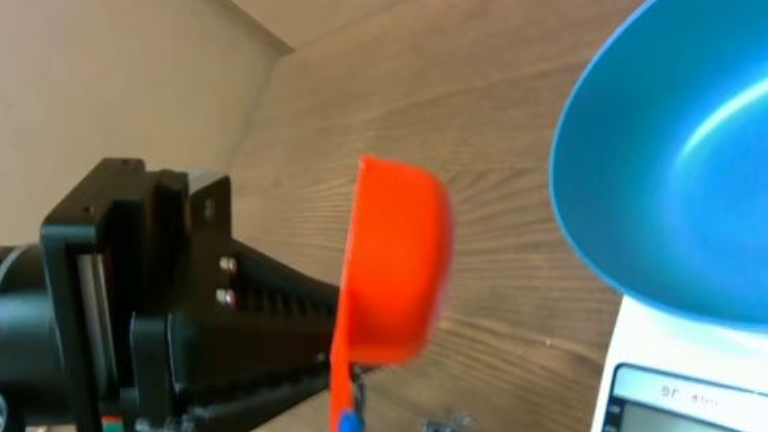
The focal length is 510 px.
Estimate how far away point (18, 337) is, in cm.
13.2
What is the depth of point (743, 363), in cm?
22.0
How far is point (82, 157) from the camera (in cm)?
77.9
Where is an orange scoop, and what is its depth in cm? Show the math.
Pixel: (399, 253)
Edges: (339, 299), (435, 314)
Size in pixels = √((435 - 339)² + (314 - 299)²) = 97 px
Actual size ≈ 2.6 cm
Distance = focal length · actual size / size in pixels = 510 · 2.6 / 97 = 13.7 cm
